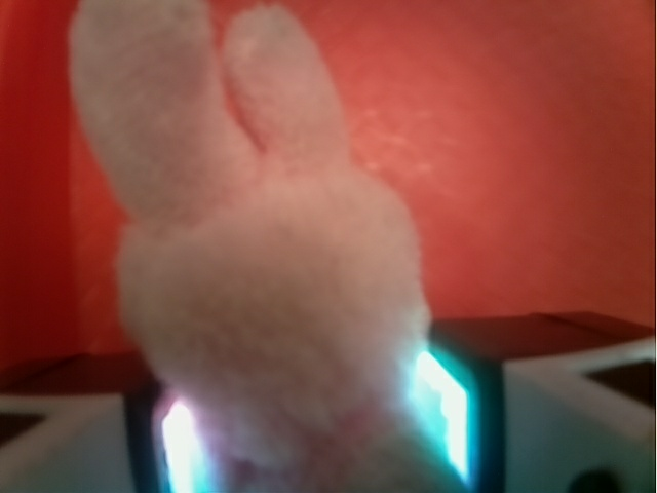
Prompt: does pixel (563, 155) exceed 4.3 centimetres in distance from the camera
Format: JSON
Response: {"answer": true}

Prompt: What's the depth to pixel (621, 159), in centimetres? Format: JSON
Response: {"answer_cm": 8.7}

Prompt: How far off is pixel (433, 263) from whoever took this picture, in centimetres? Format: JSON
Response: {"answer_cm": 8.3}

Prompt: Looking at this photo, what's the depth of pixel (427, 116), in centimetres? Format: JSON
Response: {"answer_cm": 8.3}

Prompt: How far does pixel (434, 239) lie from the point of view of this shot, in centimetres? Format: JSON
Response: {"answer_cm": 8.3}

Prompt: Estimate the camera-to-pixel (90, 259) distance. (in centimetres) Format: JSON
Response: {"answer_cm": 7.6}

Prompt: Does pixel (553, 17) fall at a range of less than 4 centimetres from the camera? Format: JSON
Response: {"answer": false}

